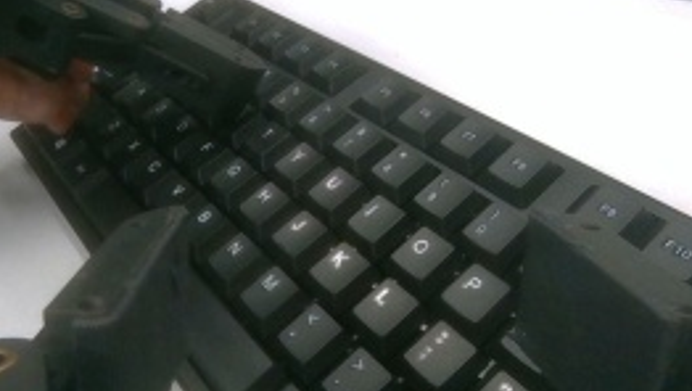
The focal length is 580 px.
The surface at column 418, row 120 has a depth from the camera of 7.7 inches.
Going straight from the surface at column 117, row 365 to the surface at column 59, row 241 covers 7.2 inches.
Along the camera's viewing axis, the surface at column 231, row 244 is 7.0 inches out.
